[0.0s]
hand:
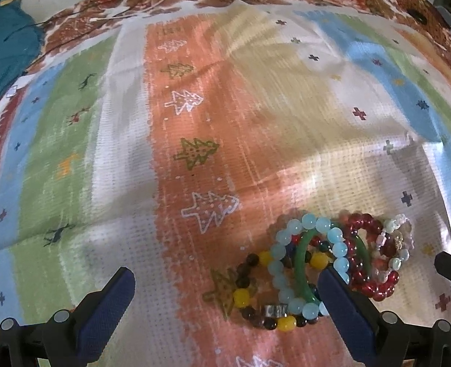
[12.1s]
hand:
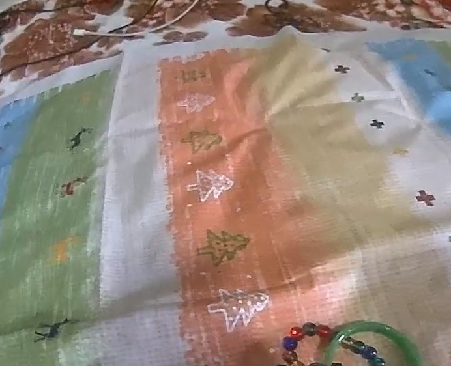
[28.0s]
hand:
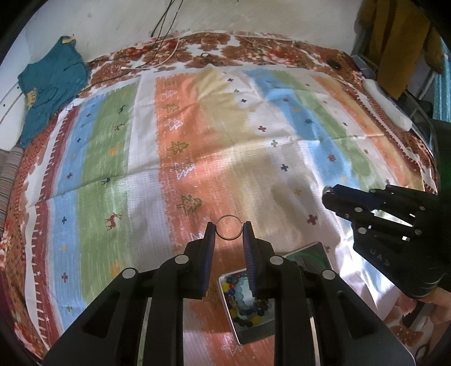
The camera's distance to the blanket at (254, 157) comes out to 335 millimeters.
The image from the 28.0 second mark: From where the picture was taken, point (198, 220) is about 266 millimeters away.
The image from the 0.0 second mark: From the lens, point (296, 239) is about 159 millimeters away.
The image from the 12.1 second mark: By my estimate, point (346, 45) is 576 millimeters from the camera.
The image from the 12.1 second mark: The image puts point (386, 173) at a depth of 366 millimeters.
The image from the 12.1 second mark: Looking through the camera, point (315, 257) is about 301 millimeters away.
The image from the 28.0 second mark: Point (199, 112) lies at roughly 390 millimeters from the camera.
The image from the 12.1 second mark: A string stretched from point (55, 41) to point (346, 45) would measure 509 millimeters.
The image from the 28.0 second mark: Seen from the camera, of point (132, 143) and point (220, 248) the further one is point (132, 143).
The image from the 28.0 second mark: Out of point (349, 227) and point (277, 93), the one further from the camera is point (277, 93).
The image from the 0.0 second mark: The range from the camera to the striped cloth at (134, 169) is 202 millimeters.
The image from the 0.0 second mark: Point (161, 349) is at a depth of 126 millimeters.
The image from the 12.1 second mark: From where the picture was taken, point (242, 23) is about 647 millimeters away.
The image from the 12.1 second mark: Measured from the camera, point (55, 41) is 674 millimeters away.
